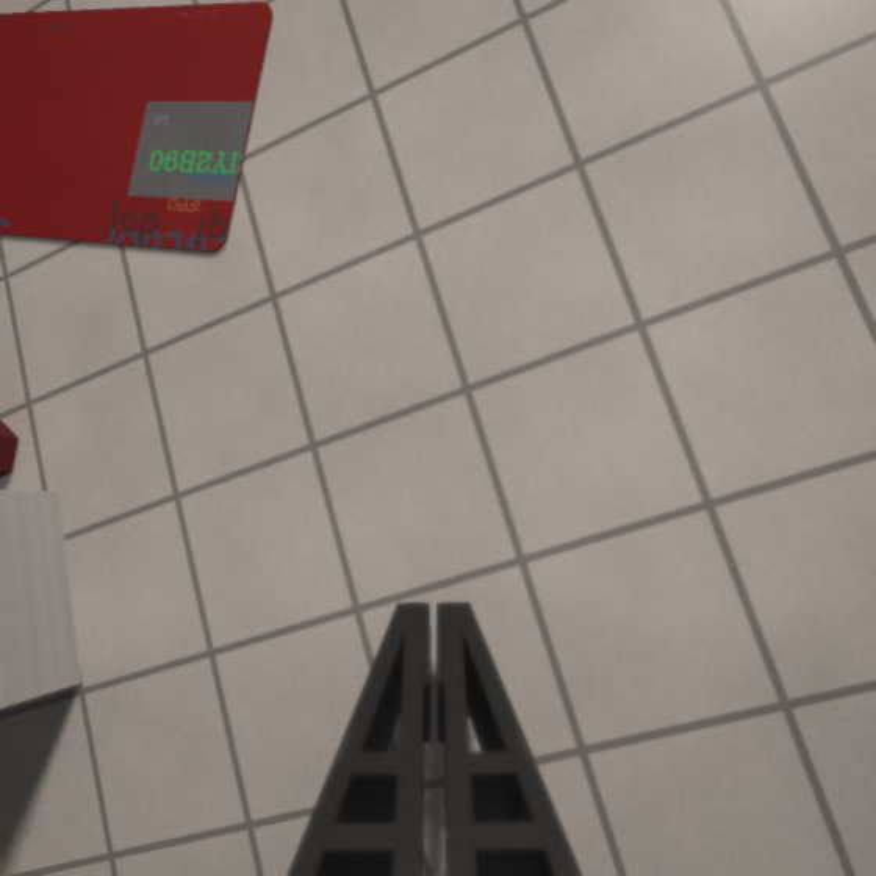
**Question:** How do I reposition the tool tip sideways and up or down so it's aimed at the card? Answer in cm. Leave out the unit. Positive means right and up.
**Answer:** [-6.6, 7.1]

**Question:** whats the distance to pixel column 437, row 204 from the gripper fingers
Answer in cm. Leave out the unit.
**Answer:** 7.6

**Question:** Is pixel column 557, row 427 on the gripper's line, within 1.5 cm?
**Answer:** No.

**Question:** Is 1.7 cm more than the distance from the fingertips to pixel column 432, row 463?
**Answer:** No.

